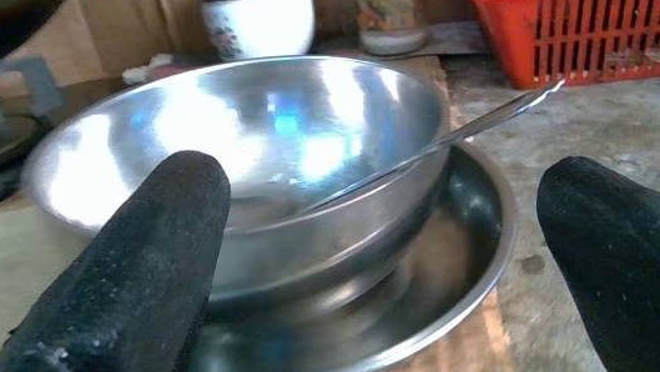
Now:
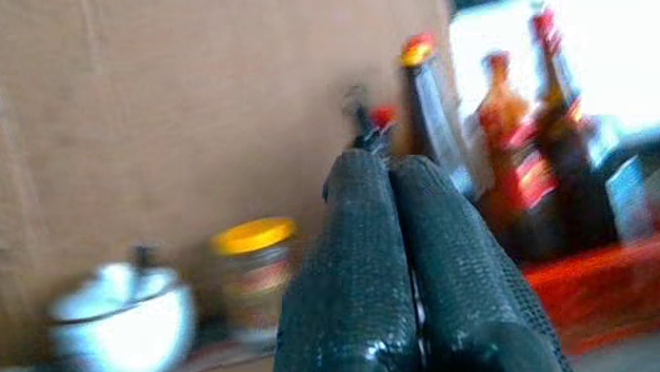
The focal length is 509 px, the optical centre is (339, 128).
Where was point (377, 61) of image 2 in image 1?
out of view
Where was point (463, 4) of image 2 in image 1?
out of view
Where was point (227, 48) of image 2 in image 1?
out of view
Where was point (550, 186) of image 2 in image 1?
out of view
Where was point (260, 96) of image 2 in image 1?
out of view
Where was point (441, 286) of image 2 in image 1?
on the gripper
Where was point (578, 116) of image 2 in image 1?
out of view
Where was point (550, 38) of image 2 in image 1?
out of view
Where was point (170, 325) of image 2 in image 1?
[303, 18]
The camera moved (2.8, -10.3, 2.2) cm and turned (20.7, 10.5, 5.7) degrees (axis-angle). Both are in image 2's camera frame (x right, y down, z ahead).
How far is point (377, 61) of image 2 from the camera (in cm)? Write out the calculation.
In image 1: out of view, so can't triangulate
Depth ≈ 58.3 cm
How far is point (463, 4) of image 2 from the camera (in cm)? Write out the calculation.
In image 1: out of view, so can't triangulate
Depth ≈ 60.7 cm
